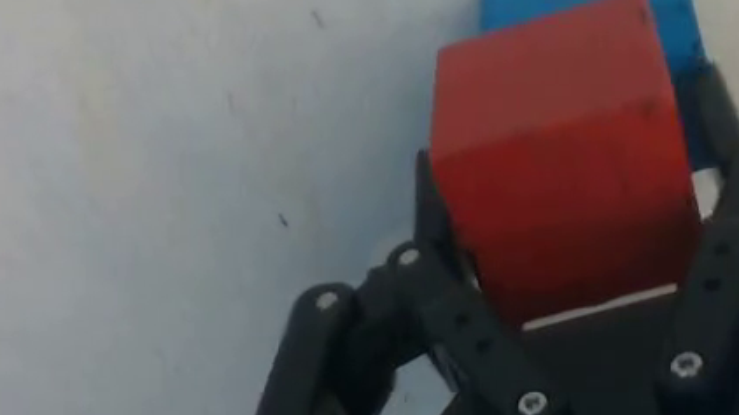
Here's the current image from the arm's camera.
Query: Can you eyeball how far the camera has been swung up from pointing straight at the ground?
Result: approximately 34 deg
